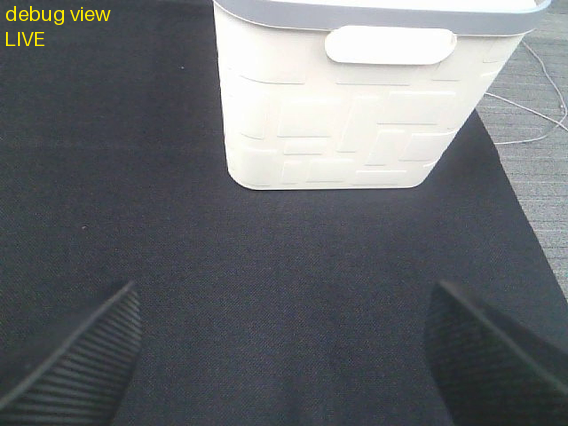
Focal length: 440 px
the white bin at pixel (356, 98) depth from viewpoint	34.5 centimeters.
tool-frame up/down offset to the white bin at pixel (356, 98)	2.1 centimeters up.
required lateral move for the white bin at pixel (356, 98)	Right.
